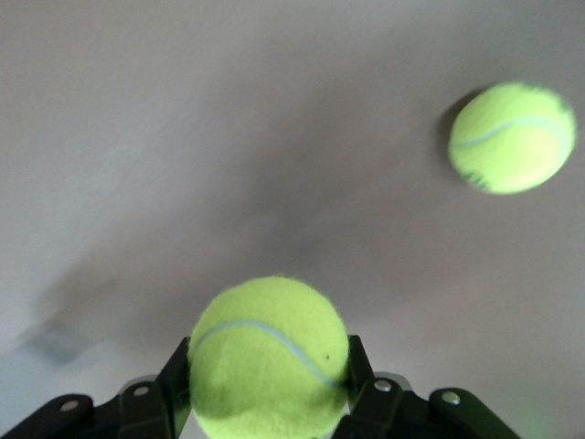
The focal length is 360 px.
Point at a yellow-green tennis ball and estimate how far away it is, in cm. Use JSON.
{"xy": [269, 345], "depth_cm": 12.2}
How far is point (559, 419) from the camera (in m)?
0.417
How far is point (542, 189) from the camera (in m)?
0.272
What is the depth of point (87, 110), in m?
0.290
